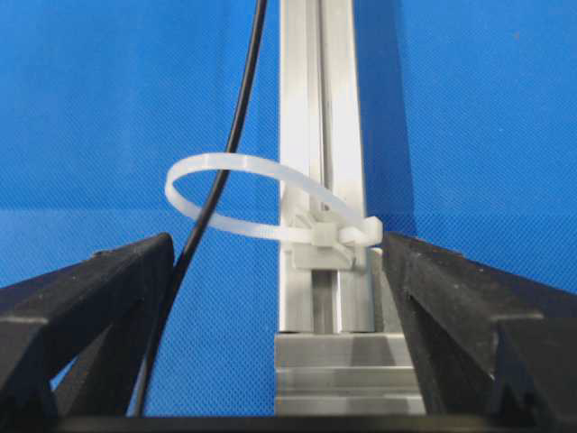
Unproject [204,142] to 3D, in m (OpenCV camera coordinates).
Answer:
(-0.034, -0.034, 0.244)

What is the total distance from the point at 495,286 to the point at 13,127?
22.1cm

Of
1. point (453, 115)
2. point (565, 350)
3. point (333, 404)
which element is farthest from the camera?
point (453, 115)

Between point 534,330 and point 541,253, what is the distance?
0.150 meters

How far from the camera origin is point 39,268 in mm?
221

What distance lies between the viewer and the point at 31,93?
0.258 meters

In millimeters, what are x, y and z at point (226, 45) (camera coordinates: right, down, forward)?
(-26, -82, 267)

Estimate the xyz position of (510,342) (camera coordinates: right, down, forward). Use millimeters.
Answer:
(31, 16, 80)

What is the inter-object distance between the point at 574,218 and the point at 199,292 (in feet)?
0.476

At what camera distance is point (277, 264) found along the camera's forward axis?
0.720 ft

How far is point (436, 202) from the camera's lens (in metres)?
0.229

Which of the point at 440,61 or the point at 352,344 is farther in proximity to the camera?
the point at 440,61

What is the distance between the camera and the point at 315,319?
7.29 inches

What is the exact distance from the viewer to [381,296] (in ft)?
0.614

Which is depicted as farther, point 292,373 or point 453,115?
point 453,115

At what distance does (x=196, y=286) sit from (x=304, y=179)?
0.261ft

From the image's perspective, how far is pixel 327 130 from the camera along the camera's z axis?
218 mm

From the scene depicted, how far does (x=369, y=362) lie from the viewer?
0.176 m

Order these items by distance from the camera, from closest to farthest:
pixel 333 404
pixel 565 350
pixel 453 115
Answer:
pixel 565 350
pixel 333 404
pixel 453 115

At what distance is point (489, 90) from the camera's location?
0.826 ft

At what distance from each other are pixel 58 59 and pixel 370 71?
0.142 metres

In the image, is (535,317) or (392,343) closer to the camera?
(535,317)

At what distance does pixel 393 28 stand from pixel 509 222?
106 mm
